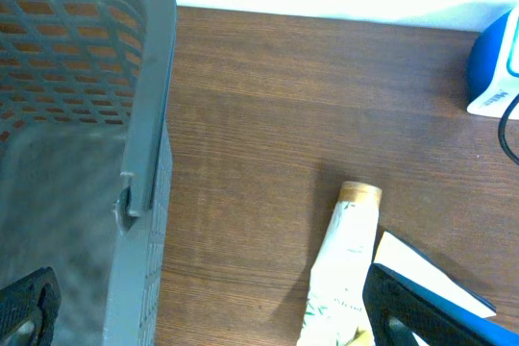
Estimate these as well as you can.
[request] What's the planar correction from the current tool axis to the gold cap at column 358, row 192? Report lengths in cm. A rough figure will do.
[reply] Right by 18 cm, down by 12 cm
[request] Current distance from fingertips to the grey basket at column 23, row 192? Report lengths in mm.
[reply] 398 mm
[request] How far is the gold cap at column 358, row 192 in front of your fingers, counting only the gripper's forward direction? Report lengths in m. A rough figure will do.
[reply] 0.27 m
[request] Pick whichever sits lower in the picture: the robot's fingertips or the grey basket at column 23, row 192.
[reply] The robot's fingertips
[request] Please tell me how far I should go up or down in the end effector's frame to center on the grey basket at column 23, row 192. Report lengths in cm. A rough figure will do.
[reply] Down by 13 cm
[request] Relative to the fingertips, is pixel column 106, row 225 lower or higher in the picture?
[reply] Higher
